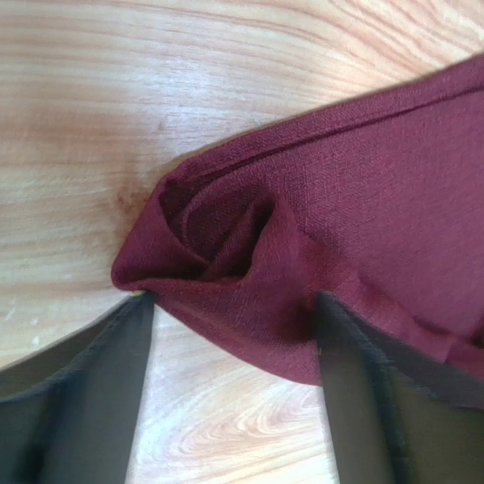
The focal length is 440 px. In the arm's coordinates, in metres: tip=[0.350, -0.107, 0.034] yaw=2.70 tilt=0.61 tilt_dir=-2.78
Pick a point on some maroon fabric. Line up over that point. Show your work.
Maroon fabric: pixel (351, 202)
Going straight down, the gripper lands at: (228, 295)
Gap right in the image ≈ 0.064 m
Gap up in the image ≈ 0.020 m
Image right, in the arm's axes = (cos(yaw), sin(yaw)) = (cos(2.70), sin(2.70)) = (-0.904, 0.427)
Image up, in the arm's axes = (-sin(yaw), cos(yaw)) = (-0.427, -0.904)
Move = gap right × image right + gap up × image up = 0.064 × (-0.904, 0.427) + 0.020 × (-0.427, -0.904) = (-0.066, 0.009) m
New position = tip + move = (0.350, -0.107) + (-0.066, 0.009) = (0.284, -0.098) m
Length of the move = √((-0.066)² + 0.009²) = 0.067 m
Lined up already (within 0.02 m)? 0.067 ≥ 0.02, so no
